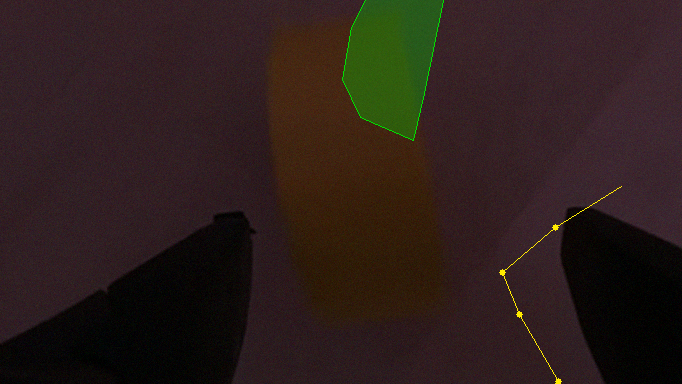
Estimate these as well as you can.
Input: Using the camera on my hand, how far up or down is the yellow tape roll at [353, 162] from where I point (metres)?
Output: up: 0.015 m
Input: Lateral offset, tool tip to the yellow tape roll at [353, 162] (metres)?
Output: left: 0.009 m
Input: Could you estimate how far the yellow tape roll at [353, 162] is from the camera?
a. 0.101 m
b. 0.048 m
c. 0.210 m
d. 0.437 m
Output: a
